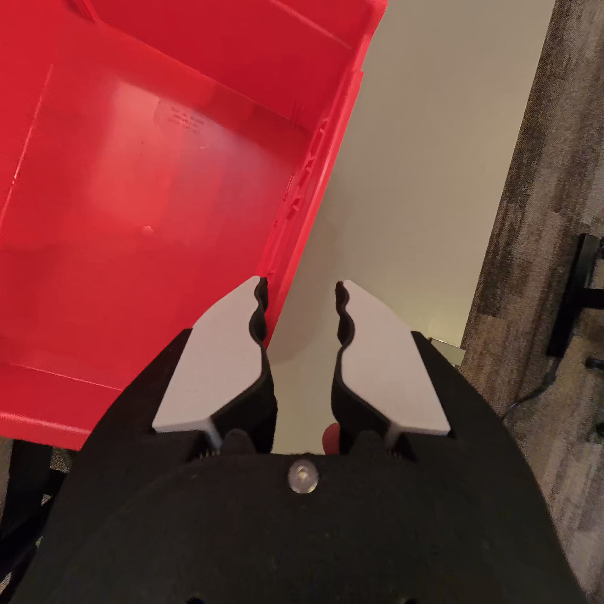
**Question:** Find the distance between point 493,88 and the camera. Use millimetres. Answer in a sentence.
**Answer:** It's roughly 247 mm from the lens.

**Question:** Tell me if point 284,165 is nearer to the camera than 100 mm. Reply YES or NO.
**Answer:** NO

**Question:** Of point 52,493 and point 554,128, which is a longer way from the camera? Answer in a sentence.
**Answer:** Point 554,128 is the more distant one.

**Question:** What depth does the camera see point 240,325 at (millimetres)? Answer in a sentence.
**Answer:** Its depth is about 93 mm.

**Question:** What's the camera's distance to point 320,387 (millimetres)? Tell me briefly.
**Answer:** Estimated at 246 mm.

